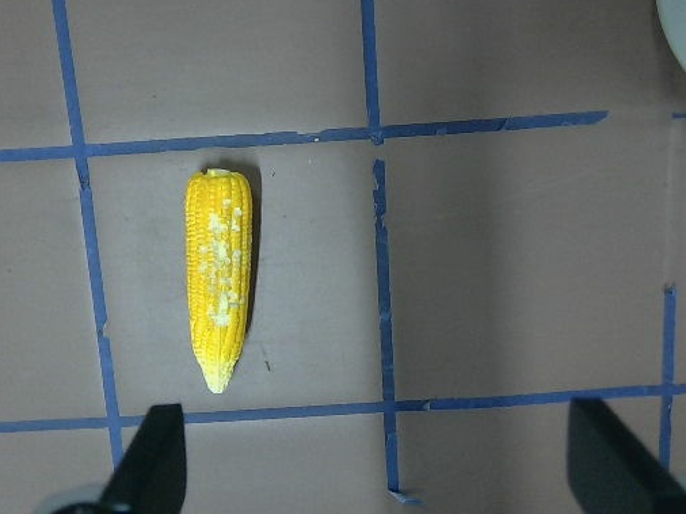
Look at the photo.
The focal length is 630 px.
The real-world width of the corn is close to 4.7 cm.
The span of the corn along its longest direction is 18.3 cm.
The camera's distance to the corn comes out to 46.7 cm.
